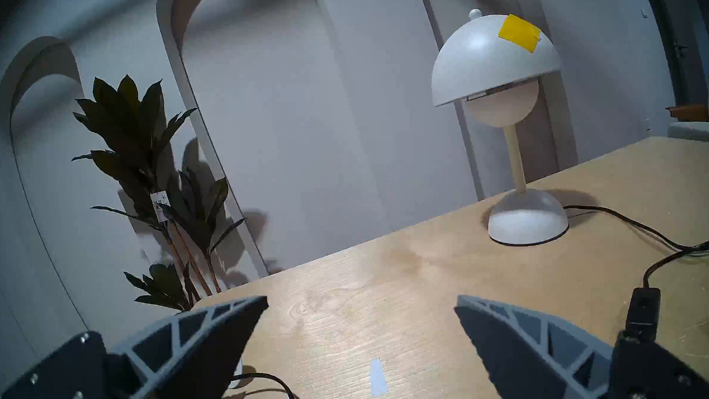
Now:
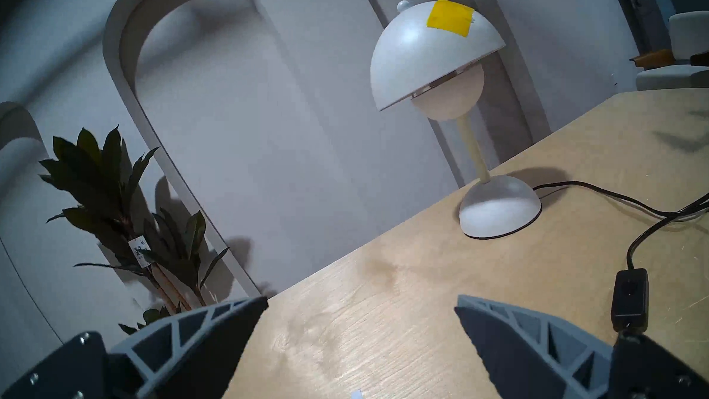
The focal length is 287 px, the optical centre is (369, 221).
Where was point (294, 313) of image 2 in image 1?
[313, 284]
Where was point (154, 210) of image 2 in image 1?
[180, 169]
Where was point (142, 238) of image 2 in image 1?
[164, 193]
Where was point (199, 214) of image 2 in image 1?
[223, 180]
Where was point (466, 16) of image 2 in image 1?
[534, 34]
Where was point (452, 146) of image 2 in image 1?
[478, 159]
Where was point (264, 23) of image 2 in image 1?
[318, 7]
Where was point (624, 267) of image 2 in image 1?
[641, 286]
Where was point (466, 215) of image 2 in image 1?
[496, 221]
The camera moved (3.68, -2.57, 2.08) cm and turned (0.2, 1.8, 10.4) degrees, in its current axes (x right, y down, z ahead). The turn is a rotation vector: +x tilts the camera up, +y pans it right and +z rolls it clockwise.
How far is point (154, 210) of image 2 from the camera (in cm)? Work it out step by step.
Same point in image 1: (180, 169)
Lens distortion: too large to triangulate
Estimated depth ≈ 131.4 cm
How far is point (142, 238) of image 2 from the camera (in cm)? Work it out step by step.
Same point in image 1: (164, 193)
Lens distortion: too large to triangulate
Estimated depth ≈ 112.4 cm
